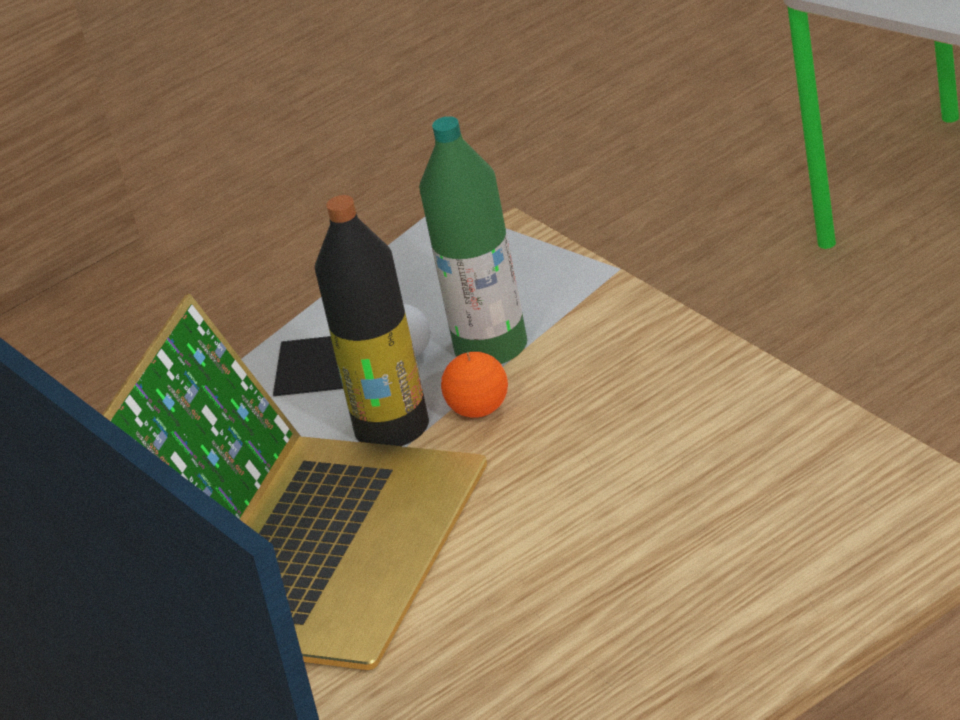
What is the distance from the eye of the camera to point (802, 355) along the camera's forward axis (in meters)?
4.779

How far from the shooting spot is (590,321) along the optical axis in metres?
3.819

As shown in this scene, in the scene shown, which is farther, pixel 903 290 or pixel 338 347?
pixel 903 290

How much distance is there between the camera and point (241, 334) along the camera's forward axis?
16.619ft

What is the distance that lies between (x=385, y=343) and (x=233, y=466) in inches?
8.60

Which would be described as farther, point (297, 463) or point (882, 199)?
point (882, 199)

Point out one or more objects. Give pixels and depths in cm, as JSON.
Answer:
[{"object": "tile", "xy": [306, 367], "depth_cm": 383.4}]

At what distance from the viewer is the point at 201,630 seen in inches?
114.11

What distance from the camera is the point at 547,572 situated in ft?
11.367

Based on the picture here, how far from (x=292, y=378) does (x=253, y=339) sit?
48.66 inches

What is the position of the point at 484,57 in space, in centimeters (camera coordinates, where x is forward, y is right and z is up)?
(561.7, 0.8, 52.5)

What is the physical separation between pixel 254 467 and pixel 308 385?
197mm

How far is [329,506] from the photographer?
3.598m

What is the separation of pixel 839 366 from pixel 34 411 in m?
1.998

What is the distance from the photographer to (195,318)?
3632 mm

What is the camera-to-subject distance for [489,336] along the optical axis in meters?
3.755

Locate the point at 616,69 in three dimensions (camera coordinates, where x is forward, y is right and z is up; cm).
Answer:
(551.2, 23.3, 49.5)

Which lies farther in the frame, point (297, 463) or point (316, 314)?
point (316, 314)
